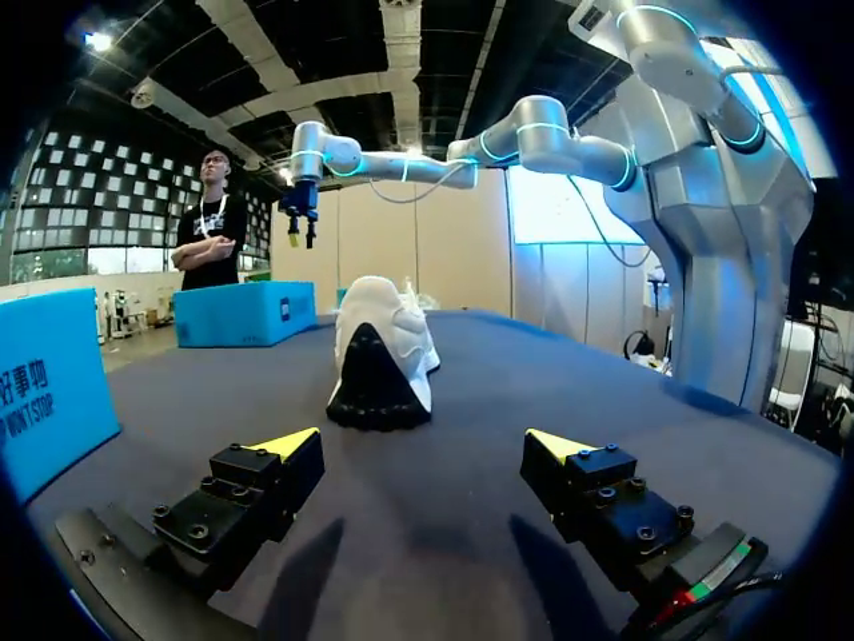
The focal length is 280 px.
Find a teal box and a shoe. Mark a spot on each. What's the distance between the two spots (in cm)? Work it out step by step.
Teal box: at (250, 314), depth ≈ 52.3 cm
Shoe: at (387, 357), depth ≈ 21.4 cm
Gap in the image plane ≈ 35.0 cm
Depth gap = 52.3 - 21.4 = 30.9 cm
Total distance = √(gap in the image plane² + depth gap²) = √(35.0² + 30.9²) = 46.7 cm
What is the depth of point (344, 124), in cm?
402.7
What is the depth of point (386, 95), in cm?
365.7
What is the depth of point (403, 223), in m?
2.373
